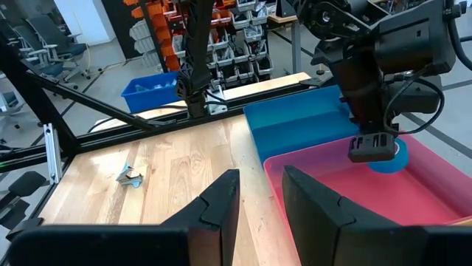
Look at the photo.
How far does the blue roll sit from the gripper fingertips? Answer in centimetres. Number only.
37.1
